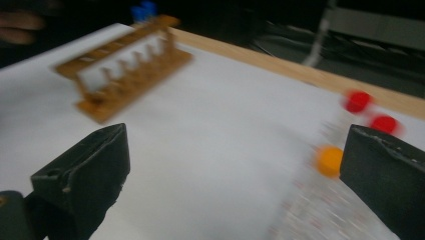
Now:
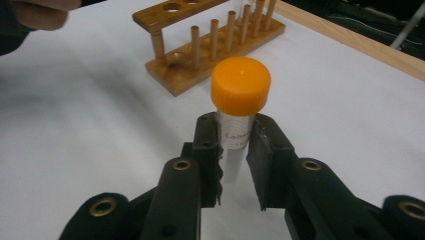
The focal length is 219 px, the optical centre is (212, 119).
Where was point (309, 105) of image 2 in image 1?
[209, 112]
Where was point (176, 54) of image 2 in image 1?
[98, 91]
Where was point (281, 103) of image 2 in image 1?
[187, 115]
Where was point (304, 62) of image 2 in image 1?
[208, 80]
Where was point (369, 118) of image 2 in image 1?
[254, 113]
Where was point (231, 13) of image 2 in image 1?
[135, 53]
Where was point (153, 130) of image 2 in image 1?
hidden
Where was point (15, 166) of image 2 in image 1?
out of view
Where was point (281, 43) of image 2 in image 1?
[190, 68]
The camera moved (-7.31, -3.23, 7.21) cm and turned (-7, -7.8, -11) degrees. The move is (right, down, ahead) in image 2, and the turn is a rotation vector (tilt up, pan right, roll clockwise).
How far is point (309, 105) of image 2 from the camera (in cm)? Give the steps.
In image 1: (209, 112)
Lens distortion: small
Corrected for the turn = (209, 112) rotated by (7, 7.8, 11) degrees = (243, 87)
Parallax in x = 243 - 309 = -66 px
Pixels from centre = 243 - 212 = 31 px
Depth = (focal length * move right - pixels from centre * move ahead) / parallax = (219 * (-7.31) - 31 * 7.21) / (-66) = (-1600.89 - 223.51) / (-66) = -1824.4 / (-66) = 27.6 cm
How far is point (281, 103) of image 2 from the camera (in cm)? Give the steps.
In image 1: (187, 115)
Lens distortion: small
Corrected for the turn = (187, 115) rotated by (7, 7.8, 11) degrees = (220, 86)
Parallax in x = 220 - 281 = -61 px
Pixels from centre = 220 - 212 = 8 px
Depth = (focal length * move right - pixels from centre * move ahead) / parallax = (219 * (-7.31) - 8 * 7.21) / (-61) = (-1600.89 - 57.68) / (-61) = -1658.57 / (-61) = 27.2 cm
